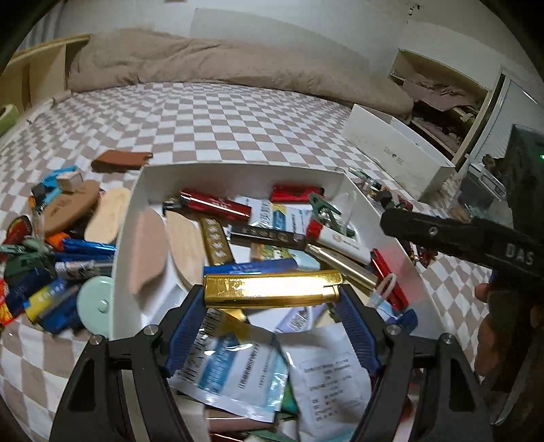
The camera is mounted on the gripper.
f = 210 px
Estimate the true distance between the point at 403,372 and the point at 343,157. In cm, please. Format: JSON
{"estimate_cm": 48.3}
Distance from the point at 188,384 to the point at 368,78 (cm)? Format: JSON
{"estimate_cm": 144.8}
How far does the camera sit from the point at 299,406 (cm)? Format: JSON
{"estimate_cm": 9.6}
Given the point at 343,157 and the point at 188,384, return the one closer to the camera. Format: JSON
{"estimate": "point at 188,384"}
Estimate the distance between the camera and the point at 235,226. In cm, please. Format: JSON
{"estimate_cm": 21.2}
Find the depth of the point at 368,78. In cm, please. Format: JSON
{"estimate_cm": 89.7}
